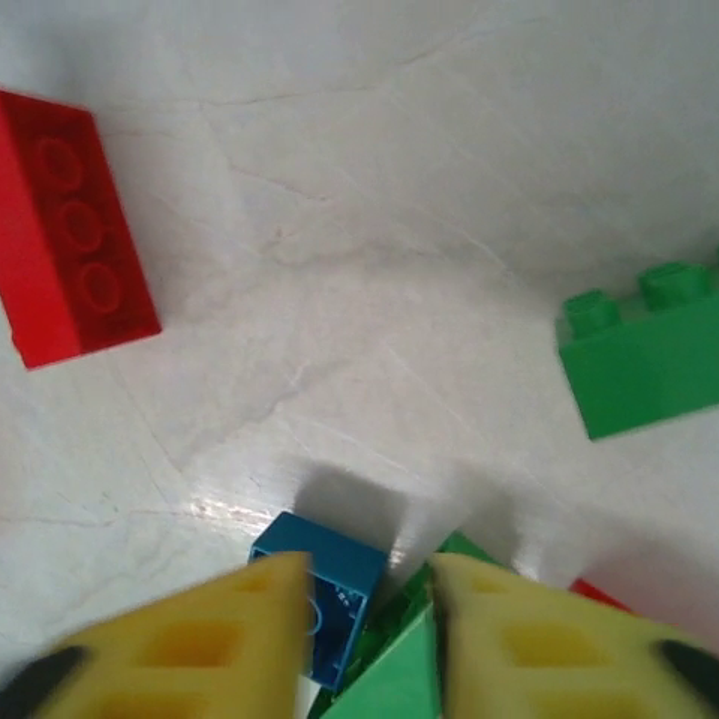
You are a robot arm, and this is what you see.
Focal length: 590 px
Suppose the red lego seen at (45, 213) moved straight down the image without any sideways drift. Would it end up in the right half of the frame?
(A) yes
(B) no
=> (B) no
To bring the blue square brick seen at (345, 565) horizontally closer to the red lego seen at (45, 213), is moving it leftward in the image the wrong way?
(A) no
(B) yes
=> (A) no
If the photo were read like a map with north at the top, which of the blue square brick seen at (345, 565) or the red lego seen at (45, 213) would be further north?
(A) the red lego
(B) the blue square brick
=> (A) the red lego
